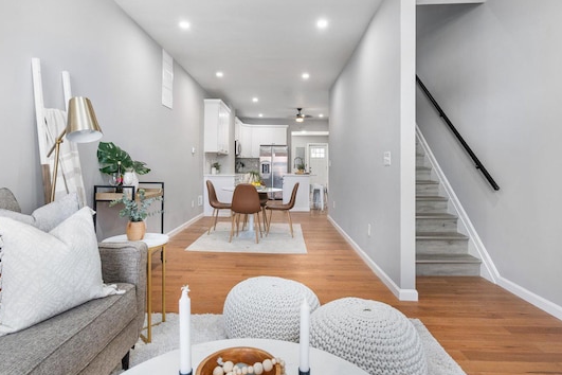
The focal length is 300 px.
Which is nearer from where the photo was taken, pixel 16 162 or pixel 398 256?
pixel 16 162

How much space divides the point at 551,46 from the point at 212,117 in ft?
17.7

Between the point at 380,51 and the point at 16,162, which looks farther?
the point at 380,51

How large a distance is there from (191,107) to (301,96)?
2.63 meters

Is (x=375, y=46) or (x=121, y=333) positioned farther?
(x=375, y=46)

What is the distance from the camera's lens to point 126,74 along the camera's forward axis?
323cm

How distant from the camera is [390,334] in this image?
134 cm

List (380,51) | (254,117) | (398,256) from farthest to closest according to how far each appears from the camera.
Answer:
1. (254,117)
2. (380,51)
3. (398,256)

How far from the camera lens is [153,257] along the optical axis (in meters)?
3.49

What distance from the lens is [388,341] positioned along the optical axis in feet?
4.35

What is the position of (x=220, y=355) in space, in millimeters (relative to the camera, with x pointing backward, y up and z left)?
(-706, -385, 139)

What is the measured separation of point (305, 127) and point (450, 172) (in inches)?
251

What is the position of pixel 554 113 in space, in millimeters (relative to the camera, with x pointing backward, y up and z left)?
(-2304, 553, -2042)

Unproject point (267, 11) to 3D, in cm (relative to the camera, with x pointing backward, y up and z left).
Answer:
(-324, 190, 15)

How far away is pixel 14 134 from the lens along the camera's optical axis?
1.90 meters

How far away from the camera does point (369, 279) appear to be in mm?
3007

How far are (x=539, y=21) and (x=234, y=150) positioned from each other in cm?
667

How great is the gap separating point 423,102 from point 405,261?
2736 millimetres

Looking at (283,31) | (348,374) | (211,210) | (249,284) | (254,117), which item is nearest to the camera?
(348,374)

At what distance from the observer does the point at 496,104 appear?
290 centimetres

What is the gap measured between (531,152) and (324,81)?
3887mm

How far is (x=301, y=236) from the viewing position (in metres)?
4.80

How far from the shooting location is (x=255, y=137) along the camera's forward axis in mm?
9337
